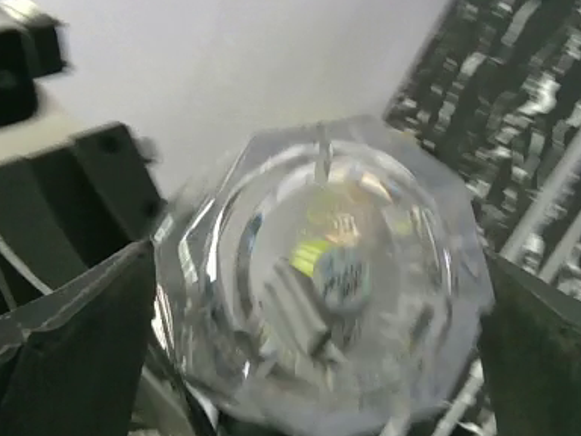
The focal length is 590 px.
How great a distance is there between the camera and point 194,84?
71.1cm

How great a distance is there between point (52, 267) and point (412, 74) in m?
0.62

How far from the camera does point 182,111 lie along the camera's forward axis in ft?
2.36

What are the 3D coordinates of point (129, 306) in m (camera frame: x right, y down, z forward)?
(-0.035, 0.019, 0.130)

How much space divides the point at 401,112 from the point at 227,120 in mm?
216

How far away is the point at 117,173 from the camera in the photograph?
0.22m

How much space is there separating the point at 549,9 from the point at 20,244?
54.0 cm

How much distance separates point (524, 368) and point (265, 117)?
0.66m

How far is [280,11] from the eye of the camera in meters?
0.70

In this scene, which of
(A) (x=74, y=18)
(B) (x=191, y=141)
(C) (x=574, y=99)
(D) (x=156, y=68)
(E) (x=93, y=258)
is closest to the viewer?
(E) (x=93, y=258)

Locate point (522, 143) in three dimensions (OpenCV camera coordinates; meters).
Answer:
(0.212, -0.068, 0.527)

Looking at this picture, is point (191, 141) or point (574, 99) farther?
point (191, 141)

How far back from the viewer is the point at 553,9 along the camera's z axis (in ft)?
1.82

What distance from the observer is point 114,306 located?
12.1cm

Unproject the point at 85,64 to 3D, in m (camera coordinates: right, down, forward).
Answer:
(-0.231, -0.174, 0.671)

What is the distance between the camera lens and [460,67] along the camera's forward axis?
648 mm

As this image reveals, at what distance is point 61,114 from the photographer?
0.805 feet

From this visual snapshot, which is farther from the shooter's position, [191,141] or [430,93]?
[191,141]

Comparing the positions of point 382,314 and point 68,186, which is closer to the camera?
point 382,314

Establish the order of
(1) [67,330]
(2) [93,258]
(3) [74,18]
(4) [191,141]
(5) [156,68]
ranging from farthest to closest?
1. (4) [191,141]
2. (5) [156,68]
3. (3) [74,18]
4. (2) [93,258]
5. (1) [67,330]

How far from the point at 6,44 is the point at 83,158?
0.05 m

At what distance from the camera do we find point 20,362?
8.5 cm

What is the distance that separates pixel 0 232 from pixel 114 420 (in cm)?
9.9
